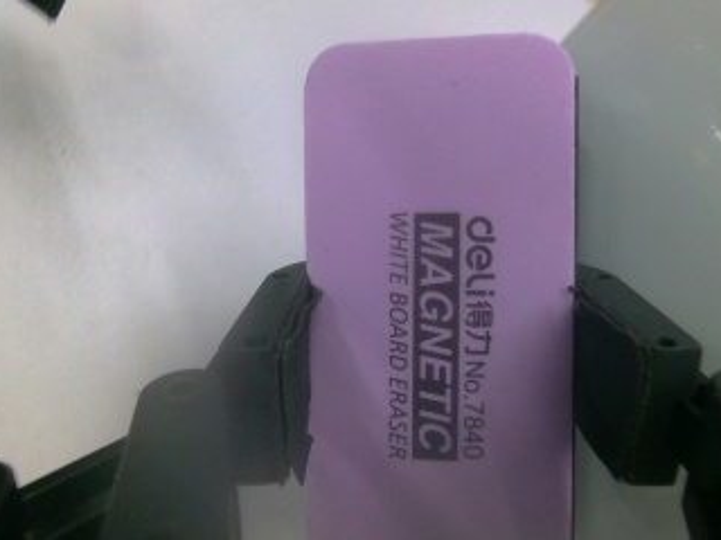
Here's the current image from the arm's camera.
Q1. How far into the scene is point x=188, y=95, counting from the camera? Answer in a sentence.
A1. The picture puts point x=188, y=95 at a depth of 23.6 centimetres.

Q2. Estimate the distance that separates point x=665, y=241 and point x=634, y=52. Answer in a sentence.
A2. Measured point to point, point x=665, y=241 and point x=634, y=52 are 3.9 centimetres apart.

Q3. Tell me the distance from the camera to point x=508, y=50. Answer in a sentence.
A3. The depth of point x=508, y=50 is 8.2 centimetres.

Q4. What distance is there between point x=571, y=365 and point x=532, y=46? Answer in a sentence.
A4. The actual distance between point x=571, y=365 and point x=532, y=46 is close to 5.5 centimetres.

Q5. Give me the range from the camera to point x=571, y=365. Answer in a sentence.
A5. The distance from the camera to point x=571, y=365 comes out to 8.3 centimetres.

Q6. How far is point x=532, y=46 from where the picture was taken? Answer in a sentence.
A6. The picture puts point x=532, y=46 at a depth of 8.1 centimetres.

